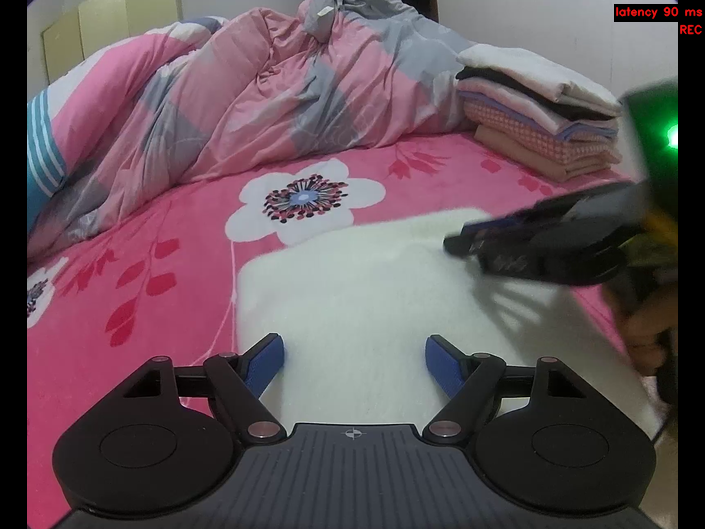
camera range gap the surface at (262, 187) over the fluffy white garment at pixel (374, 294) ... 11.9 inches
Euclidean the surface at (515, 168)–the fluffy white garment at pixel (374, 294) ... 16.8 inches
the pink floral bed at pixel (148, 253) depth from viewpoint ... 14.6 inches
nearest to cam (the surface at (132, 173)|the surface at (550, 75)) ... the surface at (550, 75)
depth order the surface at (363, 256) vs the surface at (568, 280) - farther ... the surface at (363, 256)
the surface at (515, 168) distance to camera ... 17.7 inches
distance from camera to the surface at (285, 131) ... 19.7 inches
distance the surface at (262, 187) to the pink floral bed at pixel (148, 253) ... 8.2 inches
